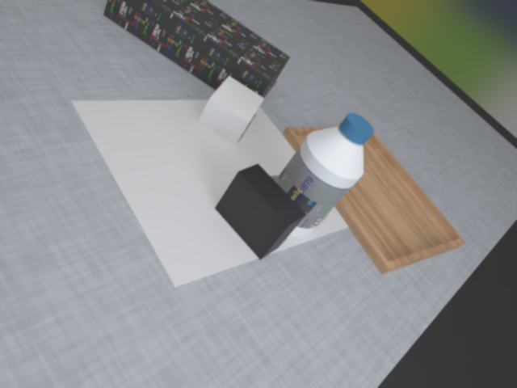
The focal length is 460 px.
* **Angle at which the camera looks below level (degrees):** 38
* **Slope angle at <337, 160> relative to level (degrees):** 53
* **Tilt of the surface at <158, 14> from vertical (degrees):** 0
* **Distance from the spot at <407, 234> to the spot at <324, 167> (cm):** 22.7
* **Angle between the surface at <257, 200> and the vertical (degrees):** 1
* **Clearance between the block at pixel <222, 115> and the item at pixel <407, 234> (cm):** 4.7
